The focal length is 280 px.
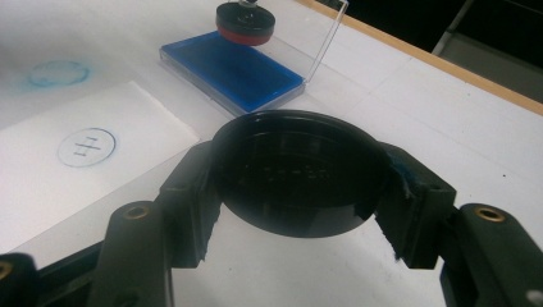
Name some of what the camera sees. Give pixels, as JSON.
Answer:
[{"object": "black round cap", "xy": [297, 172]}]

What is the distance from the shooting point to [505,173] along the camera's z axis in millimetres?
266

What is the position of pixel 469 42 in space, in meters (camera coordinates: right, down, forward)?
(1.039, -0.580, 1.448)

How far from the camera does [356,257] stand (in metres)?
0.18

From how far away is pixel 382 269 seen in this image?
0.18m

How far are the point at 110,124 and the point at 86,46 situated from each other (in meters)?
0.13

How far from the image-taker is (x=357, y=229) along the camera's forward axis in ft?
0.65

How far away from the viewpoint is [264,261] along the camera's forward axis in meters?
0.17

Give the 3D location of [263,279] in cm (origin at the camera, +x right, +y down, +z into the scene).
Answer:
(-0.5, 7.5, 16.5)

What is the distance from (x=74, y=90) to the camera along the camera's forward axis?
251 millimetres

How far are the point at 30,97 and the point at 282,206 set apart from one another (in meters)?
0.27

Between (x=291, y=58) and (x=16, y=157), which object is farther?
(x=291, y=58)

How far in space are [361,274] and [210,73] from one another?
0.718ft

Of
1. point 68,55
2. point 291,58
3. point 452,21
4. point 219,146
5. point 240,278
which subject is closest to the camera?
point 219,146

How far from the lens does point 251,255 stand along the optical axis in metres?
0.17

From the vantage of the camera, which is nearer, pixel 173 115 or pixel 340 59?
pixel 173 115

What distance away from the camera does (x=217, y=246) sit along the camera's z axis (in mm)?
175

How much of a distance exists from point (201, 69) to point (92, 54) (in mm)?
122
